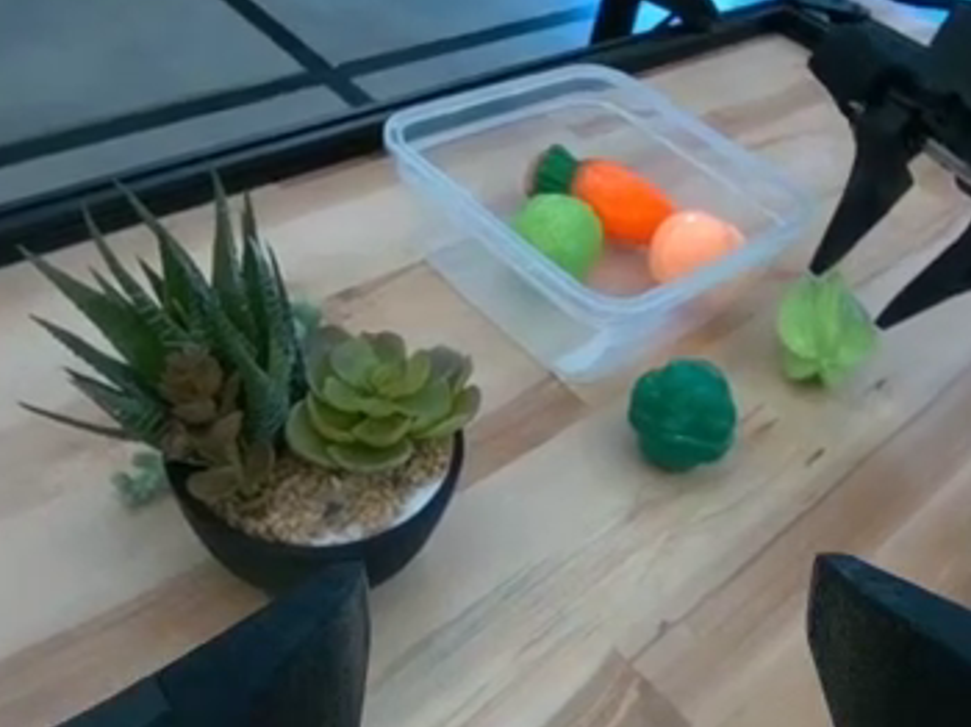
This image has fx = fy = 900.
In pixel coordinates where y counts downward from the top row, which of the peach-coloured ball or the potted plant has the smaller y value?
A) the potted plant
B) the peach-coloured ball
Answer:
B
To switch this shot from landscape to portrait, suppose you rotate it a quarter turn to the right, clockwise. Would the potted plant then sit below or above the round green fruit at x=681, y=400?
A) above
B) below
Answer:
A
Which way must the camera pan, right or left, for the peach-coloured ball to leave the frame without ever passing the middle?
A) left
B) right
Answer:
A
If the peach-coloured ball were pushed toward the right edge of the photo, would it get horizontally farther from the potted plant?
A) no
B) yes
Answer:
B
Scanning the photo from top to bottom, which of the peach-coloured ball or the potted plant would you reach last?
A) the potted plant
B) the peach-coloured ball
Answer:
A
Should a person facing the camera turn right to look at the round green fruit at x=681, y=400?
A) yes
B) no
Answer:
B
